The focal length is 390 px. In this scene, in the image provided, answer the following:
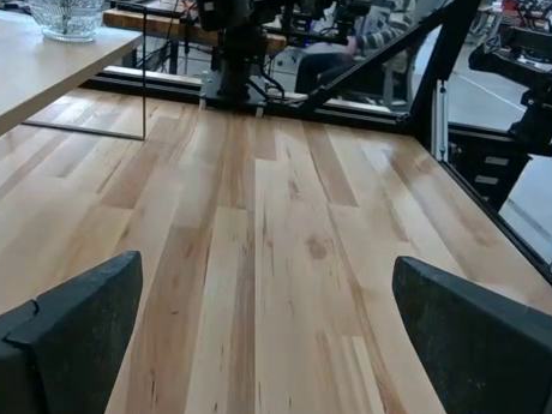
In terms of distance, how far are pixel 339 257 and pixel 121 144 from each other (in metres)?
0.34

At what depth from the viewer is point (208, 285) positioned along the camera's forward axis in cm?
33.9

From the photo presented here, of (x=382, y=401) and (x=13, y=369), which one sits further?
(x=382, y=401)

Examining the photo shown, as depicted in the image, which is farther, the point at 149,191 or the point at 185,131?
the point at 185,131

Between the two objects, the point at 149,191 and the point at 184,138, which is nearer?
the point at 149,191

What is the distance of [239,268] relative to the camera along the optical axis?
1.198ft

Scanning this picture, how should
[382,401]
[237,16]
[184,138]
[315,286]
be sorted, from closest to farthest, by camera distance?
[382,401]
[315,286]
[237,16]
[184,138]

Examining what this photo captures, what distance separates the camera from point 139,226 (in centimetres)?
38.9

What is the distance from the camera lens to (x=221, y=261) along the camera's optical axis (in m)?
0.37

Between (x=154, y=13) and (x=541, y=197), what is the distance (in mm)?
2874

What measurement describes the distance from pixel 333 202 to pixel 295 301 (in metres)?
0.19

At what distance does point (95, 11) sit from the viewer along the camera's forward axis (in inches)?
15.22

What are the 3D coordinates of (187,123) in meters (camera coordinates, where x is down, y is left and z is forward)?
(-0.142, 0.150, 0.645)

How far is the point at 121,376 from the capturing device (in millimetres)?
251

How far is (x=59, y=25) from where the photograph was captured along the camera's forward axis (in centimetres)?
37.3

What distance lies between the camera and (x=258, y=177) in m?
0.53

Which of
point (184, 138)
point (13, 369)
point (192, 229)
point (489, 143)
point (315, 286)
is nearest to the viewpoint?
point (13, 369)

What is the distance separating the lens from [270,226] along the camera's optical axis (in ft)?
1.42

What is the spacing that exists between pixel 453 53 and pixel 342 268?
0.52 meters

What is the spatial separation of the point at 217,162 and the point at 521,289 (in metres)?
0.38

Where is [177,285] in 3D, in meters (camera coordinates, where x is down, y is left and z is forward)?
(0.068, 0.086, 0.331)

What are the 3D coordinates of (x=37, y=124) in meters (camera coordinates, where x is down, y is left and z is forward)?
(-0.123, 0.353, 0.542)

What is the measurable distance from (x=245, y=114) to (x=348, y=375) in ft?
1.77
